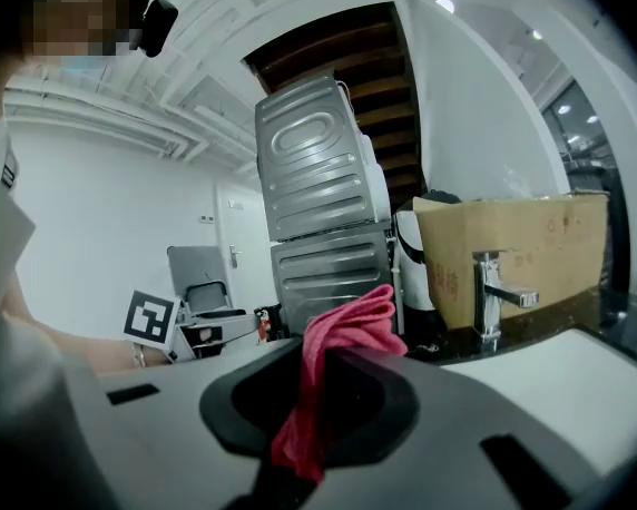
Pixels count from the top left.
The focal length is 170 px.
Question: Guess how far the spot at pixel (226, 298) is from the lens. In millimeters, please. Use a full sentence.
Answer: The depth of the spot at pixel (226, 298) is 1748 mm.

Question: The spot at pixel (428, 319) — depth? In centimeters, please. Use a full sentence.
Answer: The camera sees the spot at pixel (428, 319) at a depth of 109.0 cm.

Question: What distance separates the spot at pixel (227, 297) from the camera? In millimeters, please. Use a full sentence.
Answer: From the viewpoint of this photo, the spot at pixel (227, 297) is 1762 mm away.

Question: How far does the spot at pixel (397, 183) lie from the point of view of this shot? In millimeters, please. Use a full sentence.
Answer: The spot at pixel (397, 183) lies at roughly 1956 mm from the camera.

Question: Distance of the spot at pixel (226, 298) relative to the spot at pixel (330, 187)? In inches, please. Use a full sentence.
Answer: In the real scene, the spot at pixel (330, 187) and the spot at pixel (226, 298) are separated by 68.5 in, point to point.

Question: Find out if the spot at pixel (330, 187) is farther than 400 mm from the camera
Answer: Yes.

